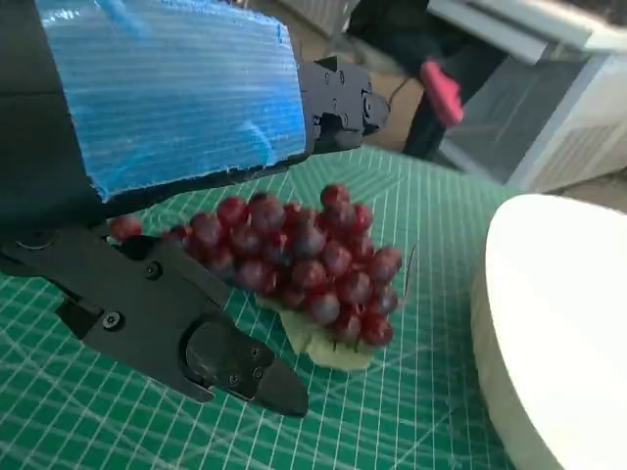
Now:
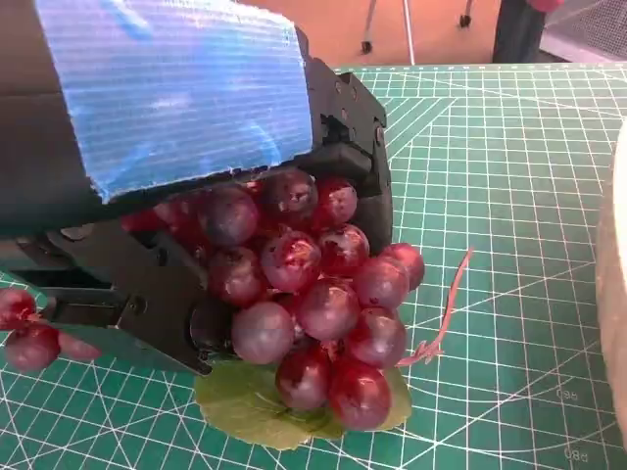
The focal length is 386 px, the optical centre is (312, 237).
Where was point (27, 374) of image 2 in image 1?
hidden
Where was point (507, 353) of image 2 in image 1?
[424, 346]
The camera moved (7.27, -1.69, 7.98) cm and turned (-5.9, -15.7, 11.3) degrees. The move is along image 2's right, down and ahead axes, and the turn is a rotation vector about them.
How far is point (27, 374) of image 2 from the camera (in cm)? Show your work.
Same point in image 1: hidden, so can't triangulate
Estimated depth ≈ 15.1 cm
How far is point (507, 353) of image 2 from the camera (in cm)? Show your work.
Same point in image 1: (424, 346)
Lens distortion: small
With the camera's turn undone = (424, 346) rotated by (5.9, 15.7, -11.3) degrees = (566, 278)
Disparity in y = 278 − 353 = -75 px
Pixels from centre = 278 − 237 = 41 px
Depth = (focal length × move down − pixels from centre × move ahead) / disparity = (386 × (-1.69) − 41 × 7.98) / (-75) = (-652.34 − 327.18) / (-75) = -979.52 / (-75) = 13.1 cm
